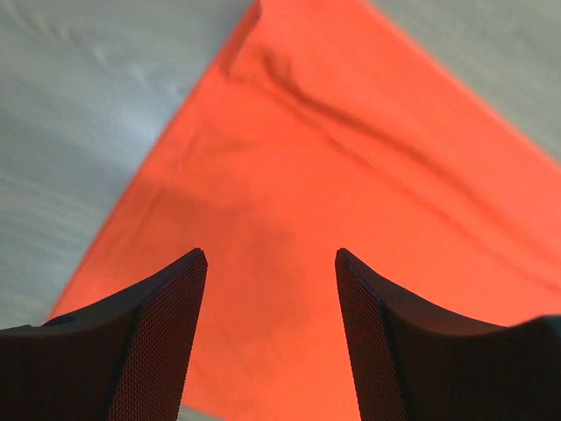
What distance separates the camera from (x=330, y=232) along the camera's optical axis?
0.251m

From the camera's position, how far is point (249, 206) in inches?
9.22

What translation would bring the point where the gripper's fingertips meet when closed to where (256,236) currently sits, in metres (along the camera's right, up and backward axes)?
(-0.013, 0.002, -0.088)

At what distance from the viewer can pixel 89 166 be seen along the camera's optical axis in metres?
0.206

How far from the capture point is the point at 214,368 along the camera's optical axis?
243mm

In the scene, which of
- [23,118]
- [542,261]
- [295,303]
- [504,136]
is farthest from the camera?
[542,261]

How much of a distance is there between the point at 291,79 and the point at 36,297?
8.36 inches

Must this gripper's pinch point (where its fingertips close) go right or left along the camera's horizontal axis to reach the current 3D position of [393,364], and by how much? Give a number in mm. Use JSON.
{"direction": "right", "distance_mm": 30}

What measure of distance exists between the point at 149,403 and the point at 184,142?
0.163m

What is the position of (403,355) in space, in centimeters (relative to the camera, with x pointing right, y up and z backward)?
(2.4, -2.8, -6.9)

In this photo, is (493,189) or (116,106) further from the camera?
(493,189)

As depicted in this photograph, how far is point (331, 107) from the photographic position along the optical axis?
0.786ft

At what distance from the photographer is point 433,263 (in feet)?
0.912

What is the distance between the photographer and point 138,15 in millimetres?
203

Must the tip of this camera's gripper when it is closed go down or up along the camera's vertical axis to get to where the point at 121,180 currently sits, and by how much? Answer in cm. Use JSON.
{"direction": "up", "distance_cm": 3.8}

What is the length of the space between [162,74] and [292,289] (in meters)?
0.168

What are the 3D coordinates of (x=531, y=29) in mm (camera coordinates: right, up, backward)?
(201, 150, -275)

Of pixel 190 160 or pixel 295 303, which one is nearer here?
pixel 190 160

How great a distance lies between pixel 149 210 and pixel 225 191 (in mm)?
50

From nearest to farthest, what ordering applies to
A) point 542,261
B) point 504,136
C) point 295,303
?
point 295,303
point 504,136
point 542,261

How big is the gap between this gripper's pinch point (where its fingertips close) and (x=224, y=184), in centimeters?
9.3

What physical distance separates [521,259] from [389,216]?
14.1cm

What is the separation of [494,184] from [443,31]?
129mm

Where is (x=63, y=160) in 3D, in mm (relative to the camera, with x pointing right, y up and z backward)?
(-131, 33, -202)

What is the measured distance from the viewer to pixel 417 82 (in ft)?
0.834

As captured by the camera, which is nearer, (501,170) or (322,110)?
(322,110)

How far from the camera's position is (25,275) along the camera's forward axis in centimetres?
20.4
